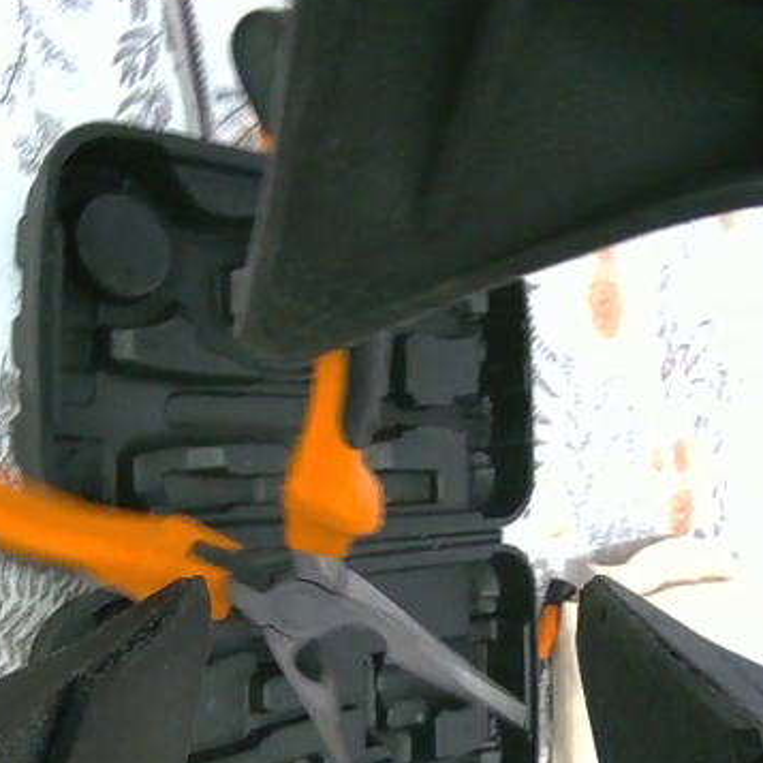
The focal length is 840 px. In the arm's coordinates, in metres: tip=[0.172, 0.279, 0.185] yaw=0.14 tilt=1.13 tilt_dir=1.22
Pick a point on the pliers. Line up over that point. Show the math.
Pliers: at (298, 597)
Going straight down, the gripper lands at: (302, 588)
Offset right in the picture ≈ 0.001 m
Offset up in the picture ≈ -0.001 m
Picture right, in the arm's axes = (cos(yaw), sin(yaw)) = (cos(0.14), sin(0.14)) = (0.990, 0.140)
Picture up, in the arm's axes = (-sin(yaw), cos(yaw)) = (-0.140, 0.990)
Move = offset right * picture right + offset up * picture up = 0.001 * (0.990, 0.140) + (-0.001) * (-0.140, 0.990) = (0.001, -0.001) m
Target = tip + move = (0.172, 0.279) + (0.001, -0.001) = (0.173, 0.278) m
Length of the move = sqrt(0.001^2 + (-0.001)^2) = 0.001 m
Lined up before the move (within 0.02 m)? 0.001 < 0.02, so yes
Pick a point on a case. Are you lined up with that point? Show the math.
Case: at (146, 411)
Going straight down, the gripper lands at: (302, 588)
Offset right in the picture ≈ 0.041 m, after correcting for the viewing angle (in raw pixels, the point is left of the landing spot)
Offset up in the picture ≈ 0.056 m
Picture right, in the arm's axes = (cos(yaw), sin(yaw)) = (cos(0.14), sin(0.14)) = (0.990, 0.140)
Picture up, in the arm's axes = (-sin(yaw), cos(yaw)) = (-0.140, 0.990)
Move = offset right * picture right + offset up * picture up = 0.041 * (0.990, 0.140) + 0.056 * (-0.140, 0.990) = (0.033, 0.061) m
Target = tip + move = (0.172, 0.279) + (0.033, 0.061) = (0.205, 0.340) m
Length of the move = sqrt(0.033^2 + 0.061^2) = 0.069 m
Lined up (within 0.02 m)? 0.069 >= 0.02, so no
